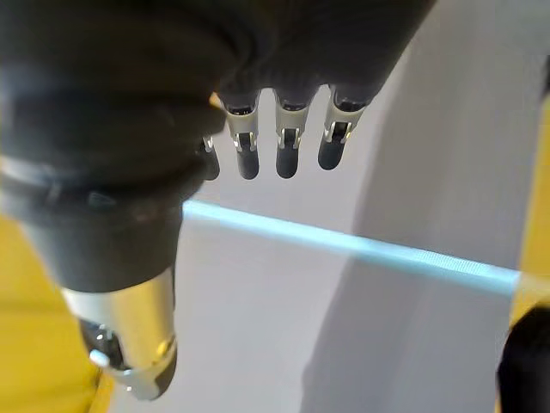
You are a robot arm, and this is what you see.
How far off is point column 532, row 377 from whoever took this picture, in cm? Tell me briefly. Measured from the camera, point column 532, row 377 is 20.6 cm away.
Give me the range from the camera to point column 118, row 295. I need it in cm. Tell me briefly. Along the camera's viewing axis, point column 118, row 295 is 6.2 cm out.
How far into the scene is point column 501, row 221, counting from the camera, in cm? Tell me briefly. From the viewpoint of this photo, point column 501, row 221 is 60.6 cm away.
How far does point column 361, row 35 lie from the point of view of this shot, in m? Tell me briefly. Point column 361, row 35 sits 0.073 m from the camera.
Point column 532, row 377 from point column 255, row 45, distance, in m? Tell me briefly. Taking depth into account, point column 532, row 377 and point column 255, row 45 are 0.321 m apart.
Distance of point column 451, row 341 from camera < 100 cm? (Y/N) Y
